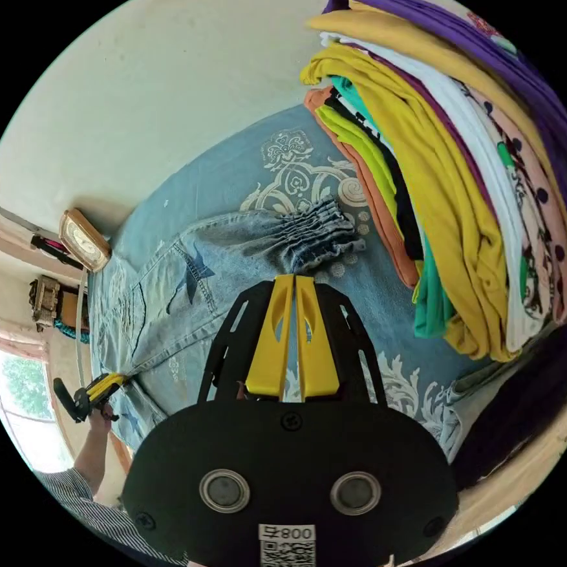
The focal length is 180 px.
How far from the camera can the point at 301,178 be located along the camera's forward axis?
0.303 m

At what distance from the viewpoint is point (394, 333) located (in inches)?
7.65

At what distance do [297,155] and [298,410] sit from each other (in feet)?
1.339

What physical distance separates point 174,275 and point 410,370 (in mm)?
495

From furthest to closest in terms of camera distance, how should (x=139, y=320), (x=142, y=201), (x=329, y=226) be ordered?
(x=142, y=201) > (x=139, y=320) > (x=329, y=226)

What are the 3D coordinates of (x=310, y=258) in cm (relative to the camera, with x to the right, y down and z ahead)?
(3.8, -3.5, 24.9)

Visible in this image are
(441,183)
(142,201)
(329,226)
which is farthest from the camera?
(142,201)

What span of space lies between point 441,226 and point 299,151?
348 mm

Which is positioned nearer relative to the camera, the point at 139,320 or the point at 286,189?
the point at 286,189

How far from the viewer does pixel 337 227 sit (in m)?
0.245

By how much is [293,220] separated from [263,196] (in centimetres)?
9.9

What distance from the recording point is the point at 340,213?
253 mm

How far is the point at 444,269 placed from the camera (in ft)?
0.276

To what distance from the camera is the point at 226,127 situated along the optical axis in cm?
41.7

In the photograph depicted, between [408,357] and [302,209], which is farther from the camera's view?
[302,209]

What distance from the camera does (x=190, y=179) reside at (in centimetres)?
46.9

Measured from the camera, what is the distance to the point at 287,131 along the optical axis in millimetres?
351

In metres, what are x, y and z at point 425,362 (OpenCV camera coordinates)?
(0.175, 0.099, 0.169)

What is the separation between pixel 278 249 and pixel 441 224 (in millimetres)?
222

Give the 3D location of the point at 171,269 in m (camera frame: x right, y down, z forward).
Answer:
(-0.286, -0.034, 0.410)

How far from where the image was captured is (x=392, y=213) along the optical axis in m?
0.175

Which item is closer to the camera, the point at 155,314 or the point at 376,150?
the point at 376,150

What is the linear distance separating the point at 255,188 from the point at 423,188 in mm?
327
